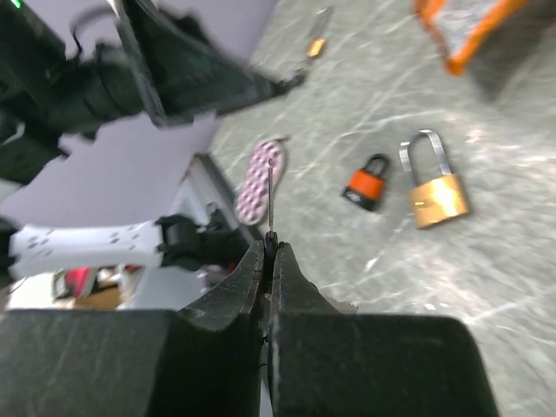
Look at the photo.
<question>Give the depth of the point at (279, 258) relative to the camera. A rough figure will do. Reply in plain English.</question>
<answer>The z-distance from the camera to the point at (279, 258) is 12 cm.</answer>
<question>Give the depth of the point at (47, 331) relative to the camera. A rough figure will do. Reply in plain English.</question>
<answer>The z-distance from the camera to the point at (47, 331) is 3 cm.</answer>
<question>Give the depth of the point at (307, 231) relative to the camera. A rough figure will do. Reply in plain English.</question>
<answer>The z-distance from the camera to the point at (307, 231) is 52 cm.</answer>
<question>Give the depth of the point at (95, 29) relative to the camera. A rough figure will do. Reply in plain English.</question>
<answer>The z-distance from the camera to the point at (95, 29) is 60 cm.</answer>
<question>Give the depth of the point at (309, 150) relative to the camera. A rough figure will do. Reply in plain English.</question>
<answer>The z-distance from the camera to the point at (309, 150) is 55 cm.</answer>
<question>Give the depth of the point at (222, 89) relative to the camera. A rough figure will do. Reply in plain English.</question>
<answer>The z-distance from the camera to the point at (222, 89) is 24 cm.</answer>
